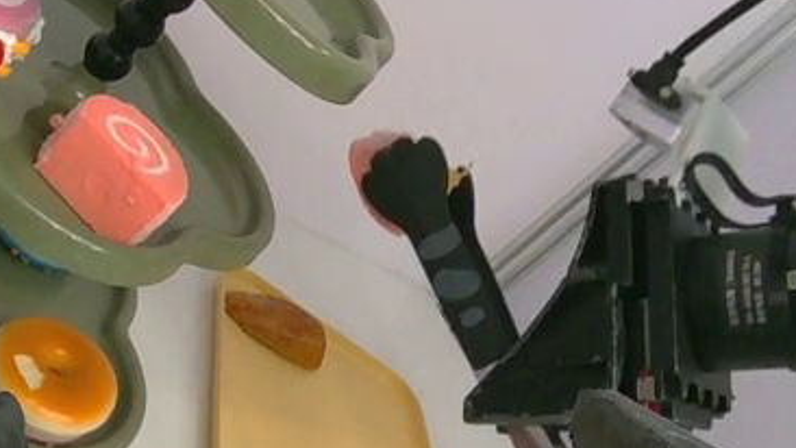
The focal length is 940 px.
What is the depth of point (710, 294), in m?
0.362
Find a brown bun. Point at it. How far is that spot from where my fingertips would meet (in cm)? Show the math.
Where the fingertips would meet: pixel (299, 415), depth ≈ 14.9 cm
Brown bun: pixel (275, 329), depth ≈ 71.0 cm
Ahead = object depth − fingertip depth = 71.0 − 14.9 = 56.1 cm
Right of the fingertips ≈ -2.4 cm
Down from the fingertips ≈ 0.2 cm
Straight-line distance = √(ahead² + right² + down²) = √(56.1² + (-2.4)² + 0.2²) = 56.2 cm
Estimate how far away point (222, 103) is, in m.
0.789
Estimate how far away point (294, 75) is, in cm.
35.2
